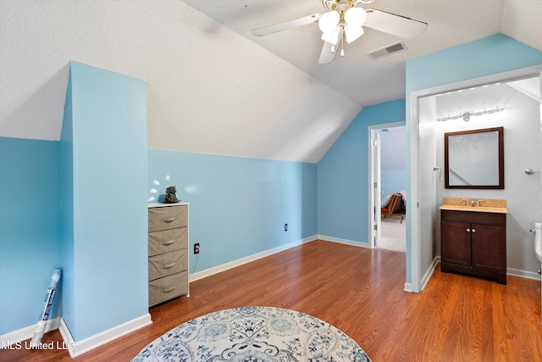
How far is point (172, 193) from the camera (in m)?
2.537
